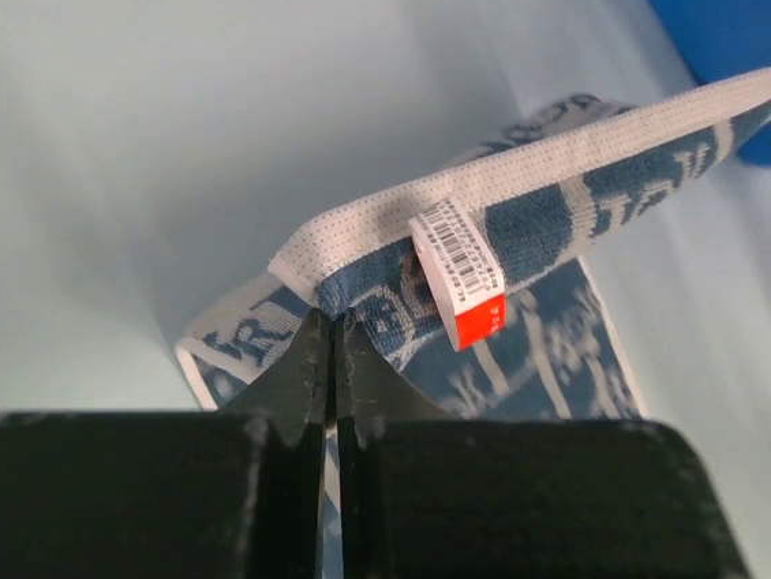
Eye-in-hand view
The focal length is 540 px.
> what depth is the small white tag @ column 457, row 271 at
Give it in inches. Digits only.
5.4
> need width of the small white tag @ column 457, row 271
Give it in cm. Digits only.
1.8
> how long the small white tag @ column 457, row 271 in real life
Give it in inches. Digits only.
1.5
